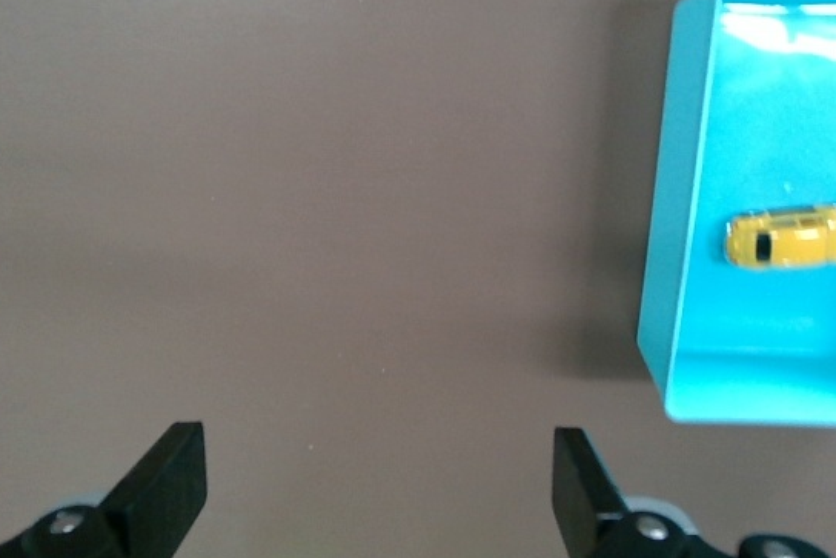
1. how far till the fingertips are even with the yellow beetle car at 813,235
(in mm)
about 307 mm
